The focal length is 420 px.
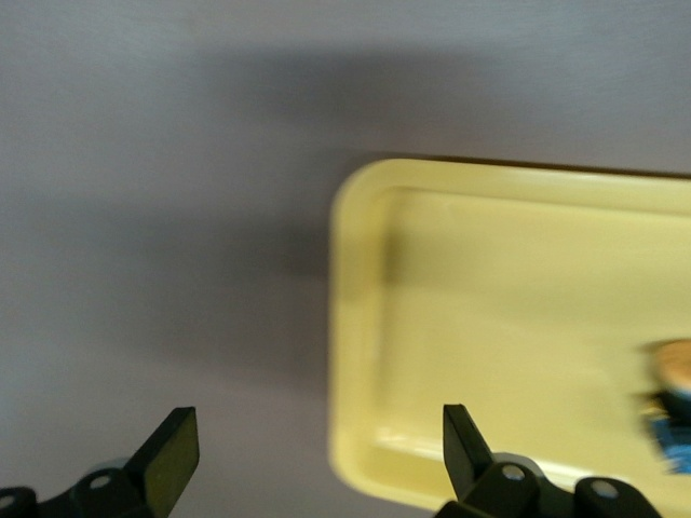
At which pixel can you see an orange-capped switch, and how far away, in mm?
[671, 404], 244 mm

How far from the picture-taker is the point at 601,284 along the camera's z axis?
0.799ft

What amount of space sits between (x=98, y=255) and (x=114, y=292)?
3.4 cm

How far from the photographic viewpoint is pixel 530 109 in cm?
21.4

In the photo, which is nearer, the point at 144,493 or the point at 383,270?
the point at 144,493

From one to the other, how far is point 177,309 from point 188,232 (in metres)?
0.071

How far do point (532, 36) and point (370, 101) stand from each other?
8.5 centimetres

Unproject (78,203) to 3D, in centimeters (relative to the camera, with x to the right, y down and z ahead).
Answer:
(-20.1, -4.3, 30.9)

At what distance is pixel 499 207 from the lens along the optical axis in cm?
23.9

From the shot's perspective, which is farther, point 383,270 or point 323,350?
point 323,350

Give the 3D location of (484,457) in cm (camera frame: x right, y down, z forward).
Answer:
(3.7, 5.4, 11.4)

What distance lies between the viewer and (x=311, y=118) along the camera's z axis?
243mm

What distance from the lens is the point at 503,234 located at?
24.5cm

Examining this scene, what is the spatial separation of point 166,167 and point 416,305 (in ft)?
0.626

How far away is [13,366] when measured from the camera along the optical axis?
0.414m

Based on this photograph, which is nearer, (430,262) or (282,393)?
(430,262)

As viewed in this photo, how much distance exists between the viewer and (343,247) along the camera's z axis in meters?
0.251

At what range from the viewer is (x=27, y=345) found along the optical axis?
1.296ft
